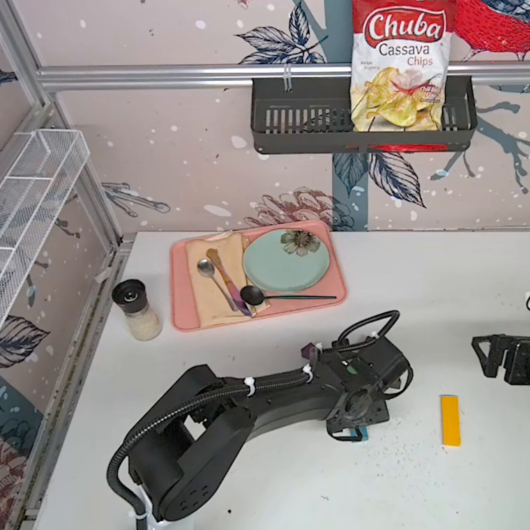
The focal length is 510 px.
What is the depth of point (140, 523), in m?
0.539
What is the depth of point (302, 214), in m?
1.231
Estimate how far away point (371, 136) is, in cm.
90.0
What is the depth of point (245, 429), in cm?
48.0
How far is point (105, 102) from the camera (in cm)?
100.2
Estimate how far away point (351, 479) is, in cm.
86.6
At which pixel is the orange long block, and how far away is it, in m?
(452, 409), 0.942 m
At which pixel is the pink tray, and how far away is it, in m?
(332, 286), 1.121 m
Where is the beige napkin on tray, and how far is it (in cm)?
(215, 309), 107.7 cm
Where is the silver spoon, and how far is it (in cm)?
(205, 267), 114.3 cm
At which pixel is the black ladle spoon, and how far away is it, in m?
(249, 295), 1.085 m
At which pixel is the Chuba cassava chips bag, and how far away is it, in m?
(401, 31), 0.839 m
